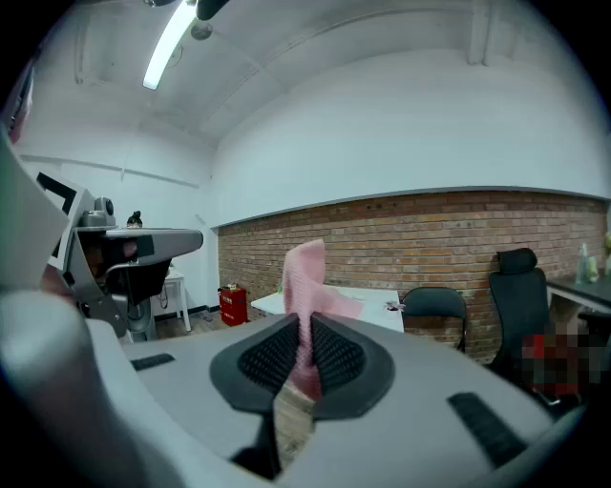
in the picture how much farther away point (220, 323) is than point (403, 268)
A rough figure will do. Tell me briefly. by 0.9m
in the picture how much farther away point (184, 204) is than the pink cloth seen at (307, 272)
A rough figure will do. Tell me briefly. by 1.8m
in the picture how much farther away point (231, 231) is than point (355, 181)
A rough figure will do. Tell me briefly. by 1.1m
which one is more distant point (195, 217) or point (308, 361)
Tell me briefly. Farther: point (195, 217)
How far is the pink cloth seen at (307, 272) from point (403, 268)? A rough figure will do. Tell me briefly. Roughly 1.0m.
